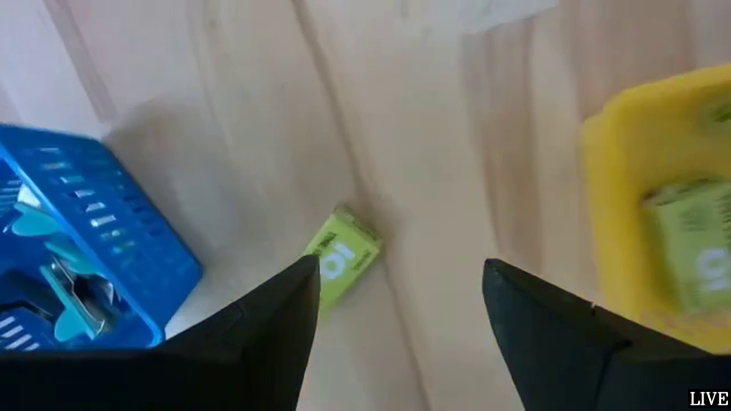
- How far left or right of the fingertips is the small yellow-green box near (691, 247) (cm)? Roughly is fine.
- right 14 cm
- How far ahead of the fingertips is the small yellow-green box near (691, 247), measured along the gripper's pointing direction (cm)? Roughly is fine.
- about 6 cm
